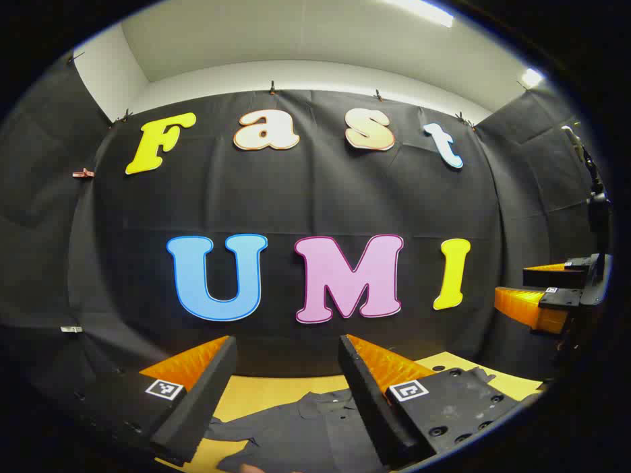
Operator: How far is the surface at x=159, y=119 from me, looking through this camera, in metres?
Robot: The depth is 0.605 m.
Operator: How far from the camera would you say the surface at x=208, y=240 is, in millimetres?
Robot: Its depth is about 608 mm.
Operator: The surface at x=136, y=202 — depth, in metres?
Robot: 0.572 m.
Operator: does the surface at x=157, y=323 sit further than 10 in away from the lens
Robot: yes
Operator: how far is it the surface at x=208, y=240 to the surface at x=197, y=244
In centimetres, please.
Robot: Estimated: 4.1 cm.
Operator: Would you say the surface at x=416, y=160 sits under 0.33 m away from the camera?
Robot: no
